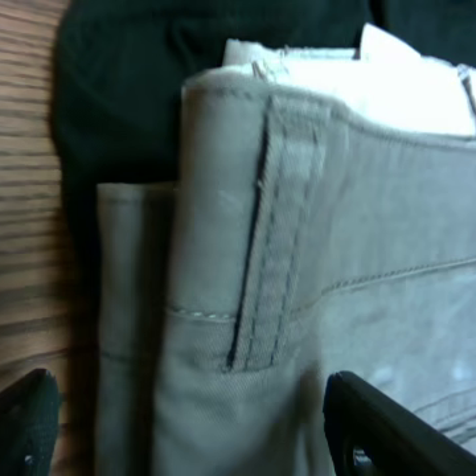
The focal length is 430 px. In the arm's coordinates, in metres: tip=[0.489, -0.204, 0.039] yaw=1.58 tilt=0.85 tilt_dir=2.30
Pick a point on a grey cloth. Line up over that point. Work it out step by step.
Grey cloth: at (381, 249)
Spot straight below the gripper: (189, 393)
Gap right in the picture ≈ 0.060 m
Gap up in the picture ≈ 0.033 m
Picture right, in the arm's axes = (cos(yaw), sin(yaw)) = (cos(1.58), sin(1.58)) = (-0.009, 1.000)
Picture up, in the arm's axes = (-sin(yaw), cos(yaw)) = (-1.000, -0.009)
Move = gap right × picture right + gap up × picture up = 0.060 × (-0.009, 1.000) + 0.033 × (-1.000, -0.009) = (-0.034, 0.060) m
New position = tip + move = (0.489, -0.204) + (-0.034, 0.060) = (0.455, -0.144) m
Distance to move = √((-0.034)² + 0.060²) = 0.069 m
Already lined up (within 0.02 m)? 0.069 ≥ 0.02, so no
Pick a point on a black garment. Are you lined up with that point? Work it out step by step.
Black garment: at (136, 44)
Spot straight below the gripper: (189, 393)
Gap right in the picture ≈ 0.006 m (as if seen from straight overhead; perspective puts the point's pixel left of the landing spot)
Gap up in the picture ≈ 0.097 m
Picture right, in the arm's axes = (cos(yaw), sin(yaw)) = (cos(1.58), sin(1.58)) = (-0.009, 1.000)
Picture up, in the arm's axes = (-sin(yaw), cos(yaw)) = (-1.000, -0.009)
Move = gap right × picture right + gap up × picture up = 0.006 × (-0.009, 1.000) + 0.097 × (-1.000, -0.009) = (-0.097, 0.005) m
New position = tip + move = (0.489, -0.204) + (-0.097, 0.005) = (0.392, -0.199) m
Distance to move = √((-0.097)² + 0.005²) = 0.097 m
Lined up (within 0.02 m)? 0.097 ≥ 0.02, so no
